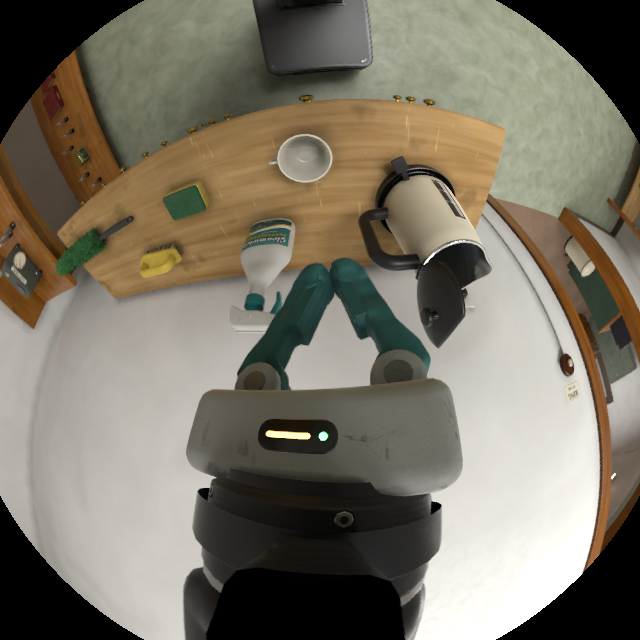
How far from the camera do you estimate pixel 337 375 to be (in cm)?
43.0

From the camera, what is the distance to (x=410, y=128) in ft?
0.859

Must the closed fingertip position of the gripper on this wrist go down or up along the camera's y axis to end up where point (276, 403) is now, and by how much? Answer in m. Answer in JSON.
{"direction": "down", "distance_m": 0.045}

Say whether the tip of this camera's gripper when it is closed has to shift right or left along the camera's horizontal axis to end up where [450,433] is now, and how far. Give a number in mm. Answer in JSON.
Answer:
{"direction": "right", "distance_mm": 20}

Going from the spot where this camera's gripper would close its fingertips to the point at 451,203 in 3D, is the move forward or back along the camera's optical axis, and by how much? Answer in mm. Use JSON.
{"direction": "forward", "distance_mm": 152}

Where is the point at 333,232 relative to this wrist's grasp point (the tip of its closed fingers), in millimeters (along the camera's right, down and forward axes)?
(24, -178, 362)

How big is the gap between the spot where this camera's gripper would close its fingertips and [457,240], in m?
0.227

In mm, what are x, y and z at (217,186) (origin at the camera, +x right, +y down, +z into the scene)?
(-212, -277, 364)

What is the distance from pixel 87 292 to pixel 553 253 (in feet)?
12.770

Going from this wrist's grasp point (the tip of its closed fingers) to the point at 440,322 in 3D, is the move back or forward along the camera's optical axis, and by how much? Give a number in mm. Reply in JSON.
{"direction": "forward", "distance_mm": 123}

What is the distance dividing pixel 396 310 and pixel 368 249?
0.740 ft

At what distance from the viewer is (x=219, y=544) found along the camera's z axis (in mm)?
22

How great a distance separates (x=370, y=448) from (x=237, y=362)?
1.563 feet

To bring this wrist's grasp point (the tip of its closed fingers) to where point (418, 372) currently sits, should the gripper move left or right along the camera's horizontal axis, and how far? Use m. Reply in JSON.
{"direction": "right", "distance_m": 0.023}

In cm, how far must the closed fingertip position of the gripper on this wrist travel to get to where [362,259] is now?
46.5

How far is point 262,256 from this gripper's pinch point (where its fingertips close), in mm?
299

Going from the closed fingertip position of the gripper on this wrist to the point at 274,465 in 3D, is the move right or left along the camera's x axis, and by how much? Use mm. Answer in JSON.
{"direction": "left", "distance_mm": 17}

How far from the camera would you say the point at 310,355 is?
46.0cm

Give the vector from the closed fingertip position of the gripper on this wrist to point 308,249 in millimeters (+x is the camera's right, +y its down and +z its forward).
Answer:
(-36, -150, 407)

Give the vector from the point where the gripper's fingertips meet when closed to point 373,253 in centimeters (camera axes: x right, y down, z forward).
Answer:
(7.1, -7.3, 18.5)
